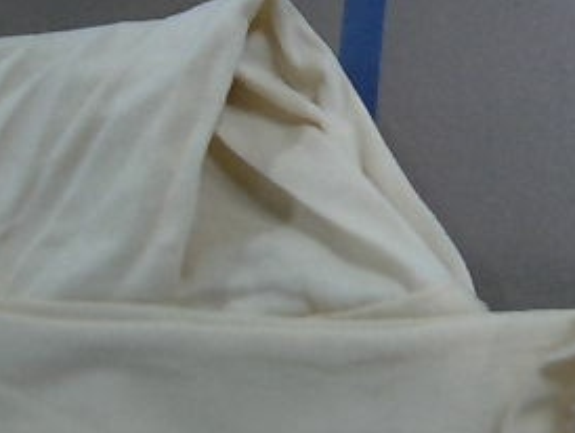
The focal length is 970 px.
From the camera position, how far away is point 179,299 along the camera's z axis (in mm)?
204

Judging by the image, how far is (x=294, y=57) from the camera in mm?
219

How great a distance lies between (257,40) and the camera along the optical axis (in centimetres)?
22.0

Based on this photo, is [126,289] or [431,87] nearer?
[126,289]

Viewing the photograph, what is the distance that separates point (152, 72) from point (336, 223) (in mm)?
53

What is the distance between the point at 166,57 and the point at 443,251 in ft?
0.240

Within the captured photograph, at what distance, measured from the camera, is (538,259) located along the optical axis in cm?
21.0

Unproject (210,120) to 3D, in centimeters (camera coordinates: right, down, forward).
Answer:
(-1.6, -2.0, 20.5)

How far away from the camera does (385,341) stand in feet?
0.626

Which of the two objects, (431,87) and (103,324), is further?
(431,87)

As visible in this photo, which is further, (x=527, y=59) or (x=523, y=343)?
(x=527, y=59)

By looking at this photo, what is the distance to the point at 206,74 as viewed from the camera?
0.209 m

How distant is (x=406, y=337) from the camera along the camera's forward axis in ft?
0.622

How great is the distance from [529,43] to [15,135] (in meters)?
0.119

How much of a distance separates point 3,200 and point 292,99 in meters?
0.065

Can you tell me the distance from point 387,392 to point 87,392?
0.058 m

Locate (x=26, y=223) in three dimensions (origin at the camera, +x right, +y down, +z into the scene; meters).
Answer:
(-0.054, 0.001, 0.214)

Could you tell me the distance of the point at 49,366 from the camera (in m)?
0.200

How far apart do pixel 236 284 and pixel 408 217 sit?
0.038m

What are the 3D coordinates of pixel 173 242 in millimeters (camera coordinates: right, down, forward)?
(-23, 5, 202)

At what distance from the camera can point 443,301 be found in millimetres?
193
